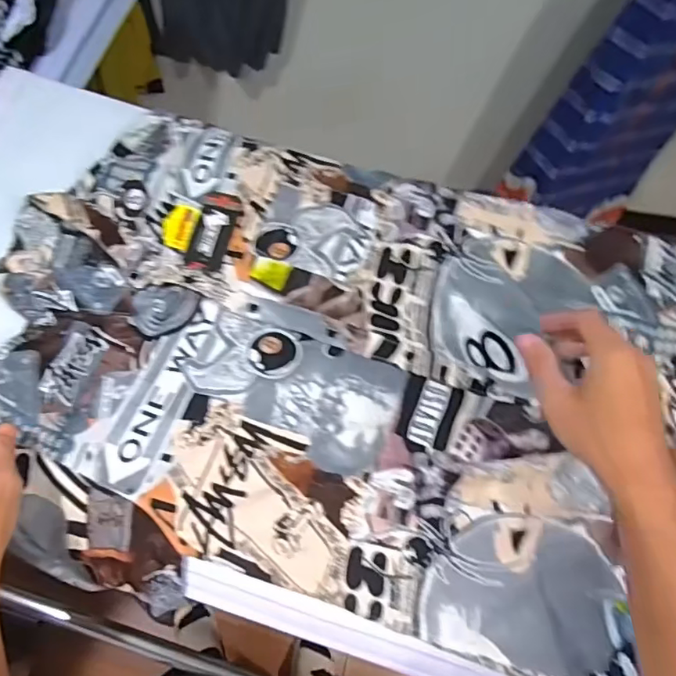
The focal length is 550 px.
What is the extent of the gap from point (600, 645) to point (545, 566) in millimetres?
68

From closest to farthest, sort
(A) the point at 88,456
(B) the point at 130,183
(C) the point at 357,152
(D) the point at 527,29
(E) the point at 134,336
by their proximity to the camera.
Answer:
(A) the point at 88,456 → (E) the point at 134,336 → (B) the point at 130,183 → (D) the point at 527,29 → (C) the point at 357,152

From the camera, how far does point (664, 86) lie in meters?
1.444

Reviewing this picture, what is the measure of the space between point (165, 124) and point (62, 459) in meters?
0.393

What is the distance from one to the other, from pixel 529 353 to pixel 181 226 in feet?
1.183

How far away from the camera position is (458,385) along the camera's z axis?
0.566 meters

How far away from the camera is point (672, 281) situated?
25.10 inches

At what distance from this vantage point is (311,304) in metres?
0.570

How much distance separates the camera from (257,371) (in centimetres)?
52.4

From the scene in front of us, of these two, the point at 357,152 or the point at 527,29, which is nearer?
the point at 527,29

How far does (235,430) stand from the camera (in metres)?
0.496

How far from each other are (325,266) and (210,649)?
1.067 m

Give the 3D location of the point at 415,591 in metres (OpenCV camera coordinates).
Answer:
(0.060, 0.213, 0.465)

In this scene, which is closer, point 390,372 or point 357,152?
point 390,372

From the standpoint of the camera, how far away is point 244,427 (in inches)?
19.68

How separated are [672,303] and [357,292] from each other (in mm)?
320

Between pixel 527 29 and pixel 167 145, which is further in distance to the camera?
pixel 527 29

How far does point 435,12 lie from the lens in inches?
58.73

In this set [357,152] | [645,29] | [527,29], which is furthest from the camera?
[357,152]

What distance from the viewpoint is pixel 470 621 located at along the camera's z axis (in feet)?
1.511

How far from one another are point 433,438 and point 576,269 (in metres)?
0.244

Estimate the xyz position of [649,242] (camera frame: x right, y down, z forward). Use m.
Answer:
(0.315, -0.096, 0.653)

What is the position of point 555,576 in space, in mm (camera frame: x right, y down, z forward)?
(179, 206, 498)
